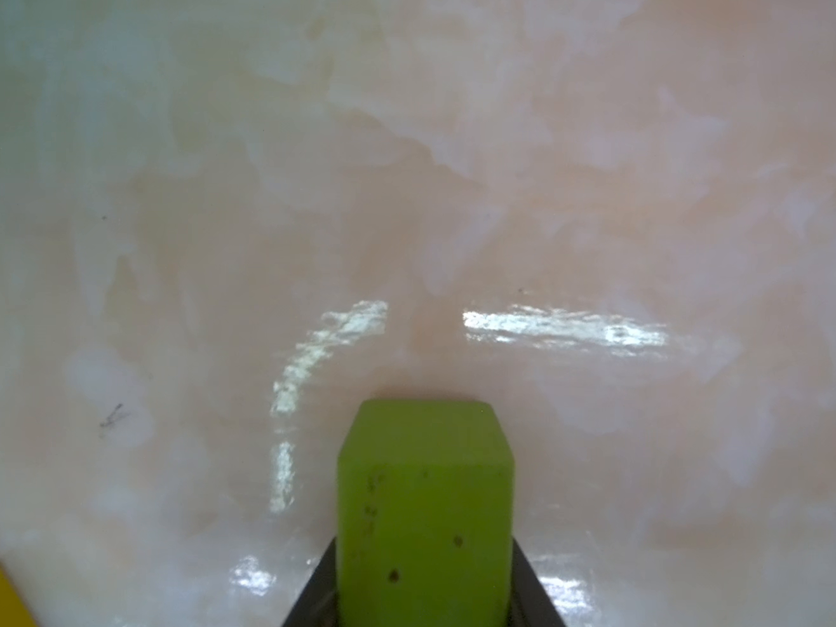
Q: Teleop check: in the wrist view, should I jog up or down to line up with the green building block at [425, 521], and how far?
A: 28 millimeters up
